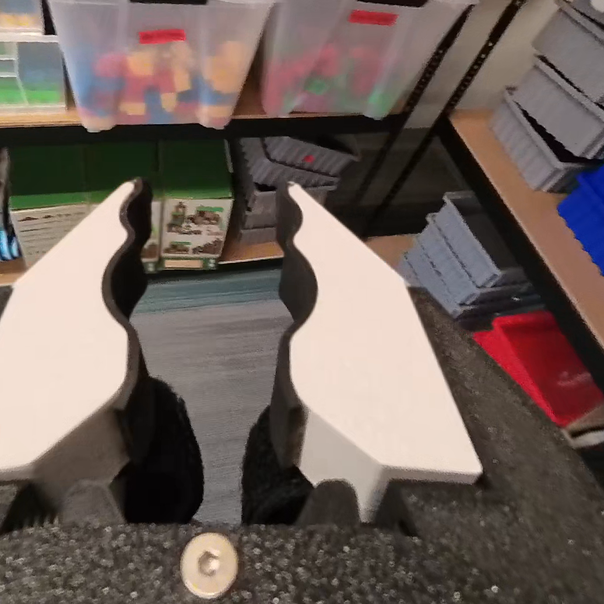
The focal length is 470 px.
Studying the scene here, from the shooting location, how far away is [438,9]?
2.911ft

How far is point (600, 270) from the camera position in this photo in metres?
1.133

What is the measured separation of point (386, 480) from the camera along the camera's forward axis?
0.070 m

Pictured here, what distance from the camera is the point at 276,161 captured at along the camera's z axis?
126.9 cm

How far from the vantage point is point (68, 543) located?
52 millimetres

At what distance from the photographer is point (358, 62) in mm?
974

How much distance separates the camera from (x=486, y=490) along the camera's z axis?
0.070 m
